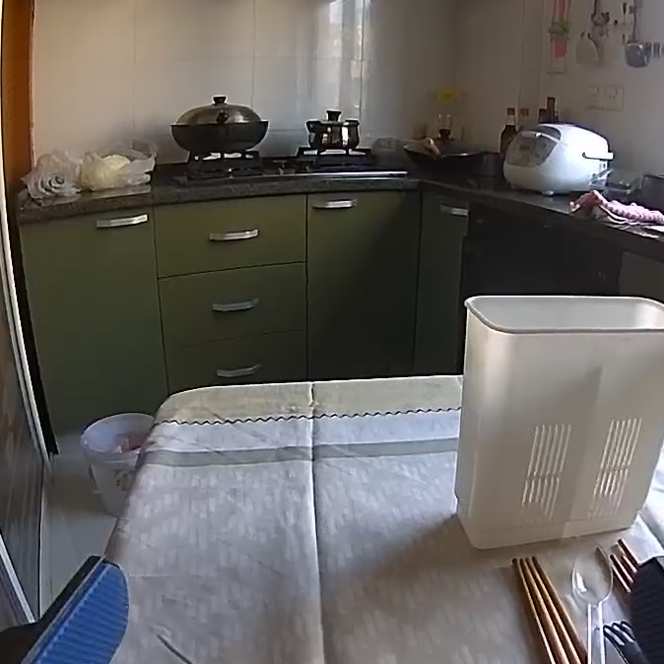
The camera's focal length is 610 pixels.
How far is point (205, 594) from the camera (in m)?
0.351
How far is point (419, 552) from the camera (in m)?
0.395
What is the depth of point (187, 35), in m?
1.856
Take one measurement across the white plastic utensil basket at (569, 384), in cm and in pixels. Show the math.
True span: about 16.6 cm
Edges: (567, 537), (581, 296)
Span in pixels = sqrt((581 - 567)^2 + (537 - 296)^2) = 241 px
